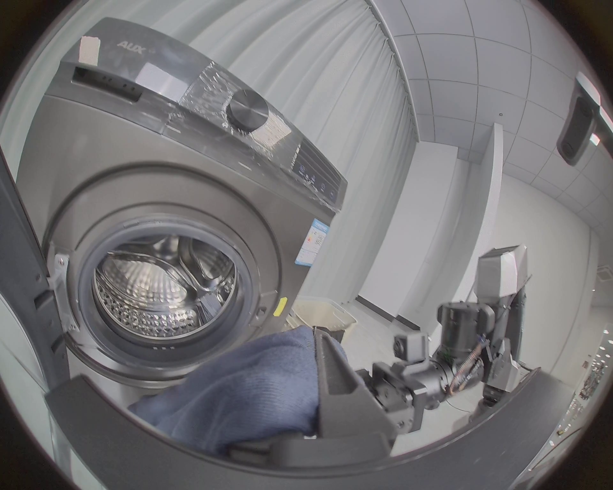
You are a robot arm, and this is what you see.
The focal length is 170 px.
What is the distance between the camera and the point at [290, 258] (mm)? 362
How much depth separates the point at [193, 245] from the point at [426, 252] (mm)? 1542
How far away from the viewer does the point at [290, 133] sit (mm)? 247
